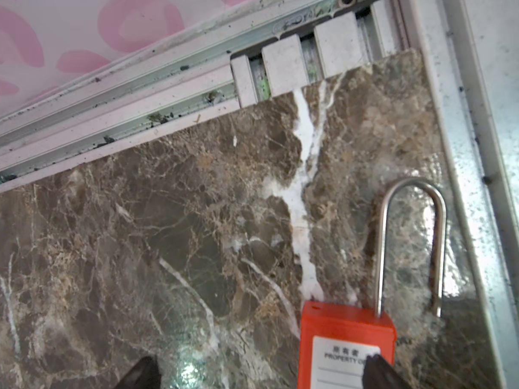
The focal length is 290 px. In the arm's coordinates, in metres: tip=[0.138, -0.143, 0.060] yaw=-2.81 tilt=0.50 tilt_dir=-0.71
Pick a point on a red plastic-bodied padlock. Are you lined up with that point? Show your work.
Red plastic-bodied padlock: at (345, 333)
Where the gripper would land: (284, 309)
Offset right in the image ≈ 0.029 m
Offset up in the image ≈ 0.001 m
Image right, in the arm's axes = (cos(yaw), sin(yaw)) = (cos(-2.81), sin(-2.81)) = (-0.946, -0.326)
Image up, in the arm's axes = (-sin(yaw), cos(yaw)) = (0.326, -0.946)
Move = offset right * image right + offset up * image up = 0.029 * (-0.946, -0.326) + 0.001 * (0.326, -0.946) = (-0.027, -0.010) m
Target = tip + move = (0.138, -0.143) + (-0.027, -0.010) = (0.111, -0.153) m
Distance to move = sqrt((-0.027)^2 + (-0.010)^2) = 0.029 m
Lined up (within 0.02 m)? 0.029 >= 0.02, so no
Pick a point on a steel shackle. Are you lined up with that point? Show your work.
Steel shackle: at (439, 235)
Where the gripper would land: (284, 309)
Offset right in the image ≈ 0.070 m
Offset up in the image ≈ 0.037 m
Image right, in the arm's axes = (cos(yaw), sin(yaw)) = (cos(-2.81), sin(-2.81)) = (-0.946, -0.326)
Image up, in the arm's axes = (-sin(yaw), cos(yaw)) = (0.326, -0.946)
Move = offset right * image right + offset up * image up = 0.070 * (-0.946, -0.326) + 0.037 * (0.326, -0.946) = (-0.054, -0.058) m
Target = tip + move = (0.138, -0.143) + (-0.054, -0.058) = (0.084, -0.201) m
Distance to move = sqrt((-0.054)^2 + (-0.058)^2) = 0.079 m
Lined up (within 0.02 m)? 0.079 >= 0.02, so no
